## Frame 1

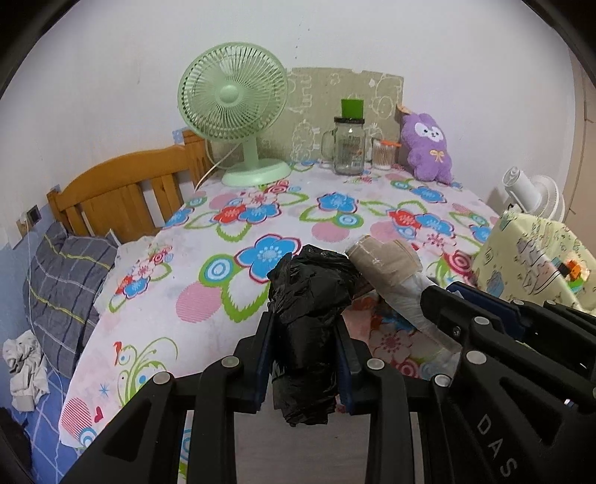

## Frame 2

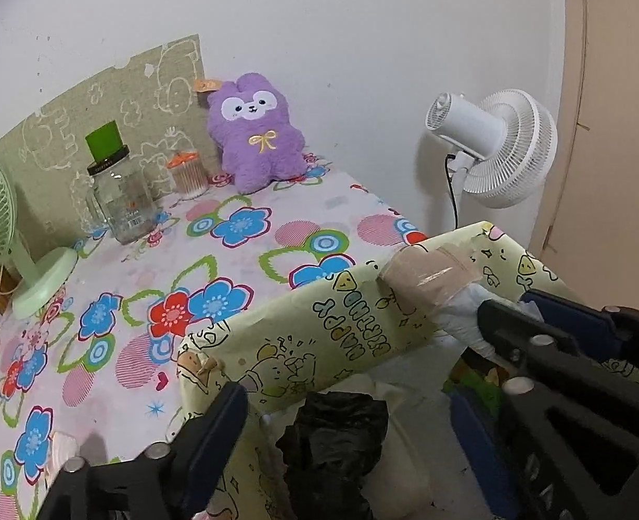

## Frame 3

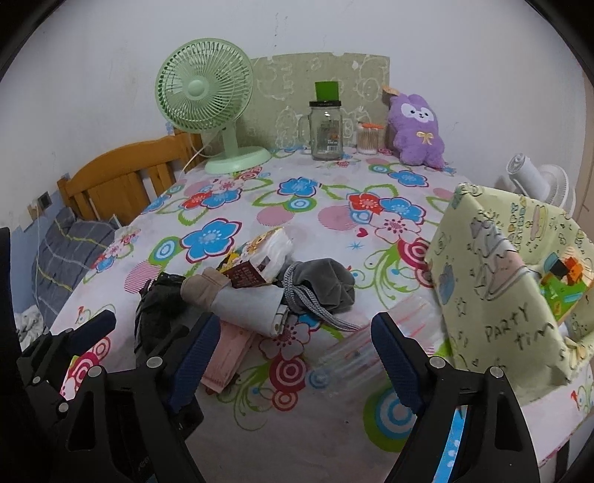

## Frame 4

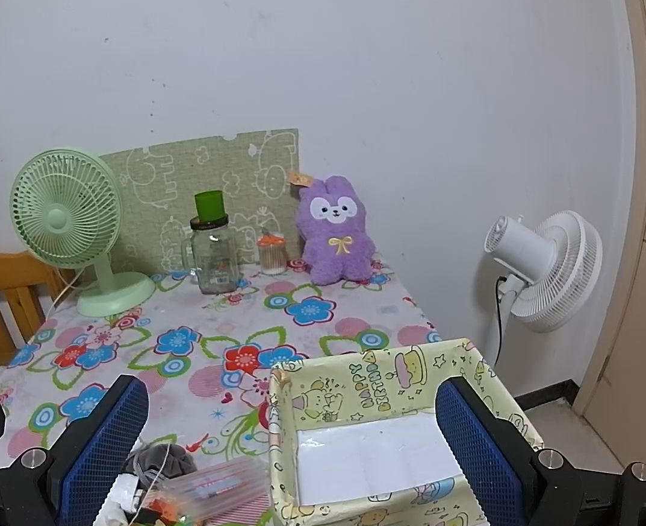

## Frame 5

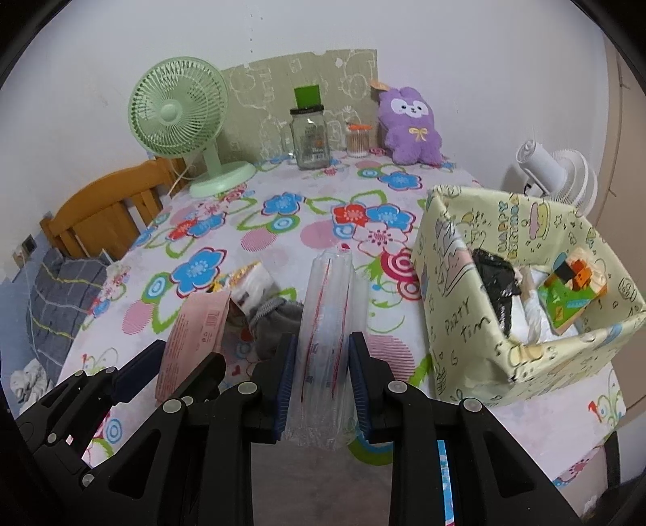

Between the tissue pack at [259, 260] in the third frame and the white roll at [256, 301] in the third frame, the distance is 30 mm.
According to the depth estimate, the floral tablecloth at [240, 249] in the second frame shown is 372 mm from the camera.
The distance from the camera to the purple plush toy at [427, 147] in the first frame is 472 mm.
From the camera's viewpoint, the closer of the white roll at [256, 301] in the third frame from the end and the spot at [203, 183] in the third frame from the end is the white roll at [256, 301] in the third frame from the end.
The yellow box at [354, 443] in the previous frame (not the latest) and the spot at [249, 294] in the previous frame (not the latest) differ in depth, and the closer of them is the yellow box at [354, 443] in the previous frame (not the latest).
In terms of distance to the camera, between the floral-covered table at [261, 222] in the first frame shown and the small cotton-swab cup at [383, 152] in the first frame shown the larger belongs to the small cotton-swab cup.
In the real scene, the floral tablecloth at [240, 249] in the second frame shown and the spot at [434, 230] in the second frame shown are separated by 721 mm, point to point.
